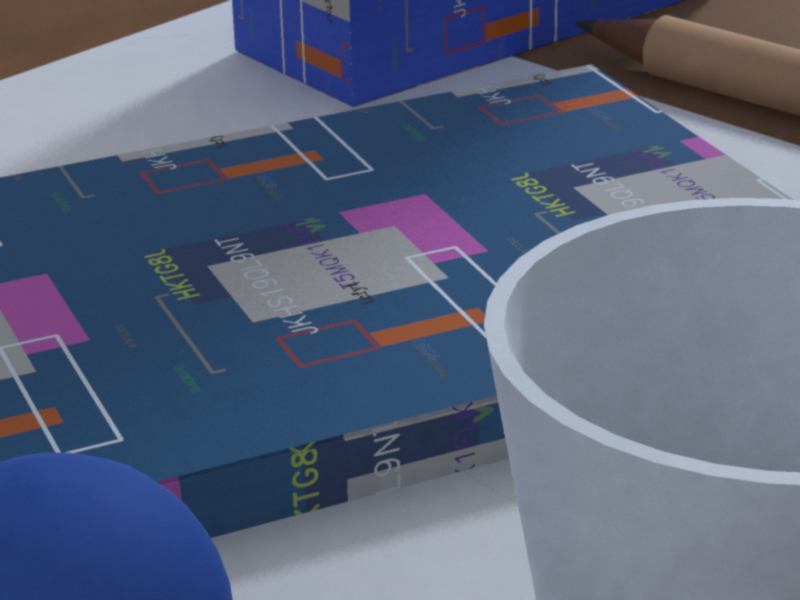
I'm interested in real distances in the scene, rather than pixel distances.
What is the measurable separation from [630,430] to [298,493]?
81 millimetres

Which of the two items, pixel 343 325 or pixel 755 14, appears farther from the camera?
pixel 755 14

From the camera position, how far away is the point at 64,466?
0.308 meters

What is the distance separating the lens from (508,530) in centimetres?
38.8

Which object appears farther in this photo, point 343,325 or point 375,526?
point 343,325

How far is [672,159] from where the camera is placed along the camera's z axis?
0.504 meters

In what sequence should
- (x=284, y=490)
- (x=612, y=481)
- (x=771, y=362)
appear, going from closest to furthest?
(x=612, y=481), (x=771, y=362), (x=284, y=490)

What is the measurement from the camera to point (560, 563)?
29.2 centimetres

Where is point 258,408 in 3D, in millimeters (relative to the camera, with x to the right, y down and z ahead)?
(-29, 22, 401)

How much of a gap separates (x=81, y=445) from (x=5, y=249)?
9.2cm

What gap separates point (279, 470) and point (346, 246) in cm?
9.0

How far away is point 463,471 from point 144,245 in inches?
4.17

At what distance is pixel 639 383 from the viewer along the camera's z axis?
1.110ft

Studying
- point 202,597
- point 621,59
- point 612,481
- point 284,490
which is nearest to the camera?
point 612,481

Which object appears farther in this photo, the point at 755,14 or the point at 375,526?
the point at 755,14

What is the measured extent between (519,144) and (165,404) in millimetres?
150

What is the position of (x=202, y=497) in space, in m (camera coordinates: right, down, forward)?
(-0.038, 0.038, 0.383)

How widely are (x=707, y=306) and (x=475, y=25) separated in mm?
273

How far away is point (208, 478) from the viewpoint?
381 millimetres

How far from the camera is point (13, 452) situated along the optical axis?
1.272ft

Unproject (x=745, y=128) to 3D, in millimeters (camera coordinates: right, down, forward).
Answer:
(98, -49, 562)

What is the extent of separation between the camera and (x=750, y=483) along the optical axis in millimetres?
259

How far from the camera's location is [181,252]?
0.463 metres
